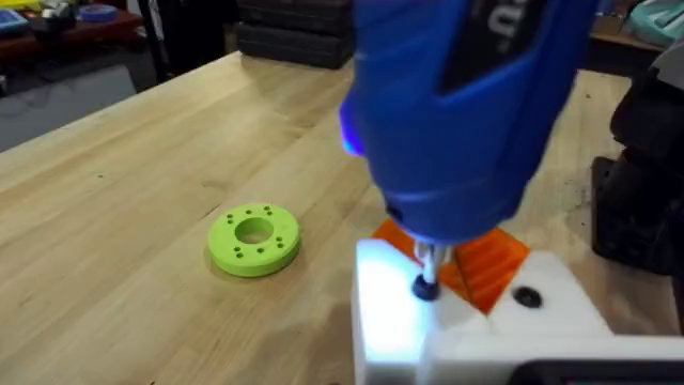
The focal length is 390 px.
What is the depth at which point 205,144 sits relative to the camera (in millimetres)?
541

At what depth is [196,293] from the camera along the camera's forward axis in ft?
1.132

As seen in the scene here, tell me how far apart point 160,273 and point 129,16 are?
1388mm

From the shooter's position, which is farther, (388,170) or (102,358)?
(102,358)

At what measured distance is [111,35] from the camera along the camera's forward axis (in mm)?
1350

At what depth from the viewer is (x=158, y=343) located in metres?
0.306

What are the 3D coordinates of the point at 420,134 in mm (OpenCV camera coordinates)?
(20, -15, 94)

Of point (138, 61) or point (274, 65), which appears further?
point (138, 61)

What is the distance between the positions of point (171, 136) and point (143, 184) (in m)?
0.115

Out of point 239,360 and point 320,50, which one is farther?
point 320,50

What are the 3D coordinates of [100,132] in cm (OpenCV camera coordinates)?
(-34.3, -9.3, 56.0)

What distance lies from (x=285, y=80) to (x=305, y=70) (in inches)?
2.62

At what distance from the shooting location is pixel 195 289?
34.8 cm

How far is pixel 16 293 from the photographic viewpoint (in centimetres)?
33.9

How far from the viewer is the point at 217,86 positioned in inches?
27.53

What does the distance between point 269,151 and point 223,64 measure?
34.7 cm

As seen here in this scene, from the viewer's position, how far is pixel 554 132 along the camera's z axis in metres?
0.605
